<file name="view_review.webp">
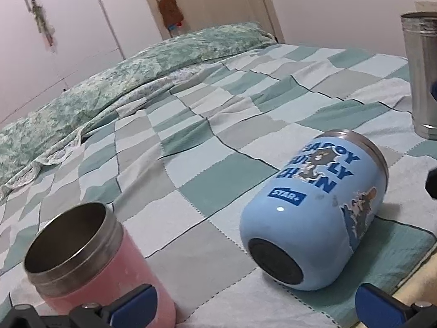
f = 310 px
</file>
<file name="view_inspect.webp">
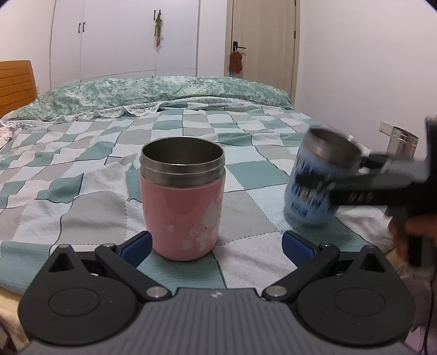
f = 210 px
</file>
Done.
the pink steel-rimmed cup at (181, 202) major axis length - 12.8 cm
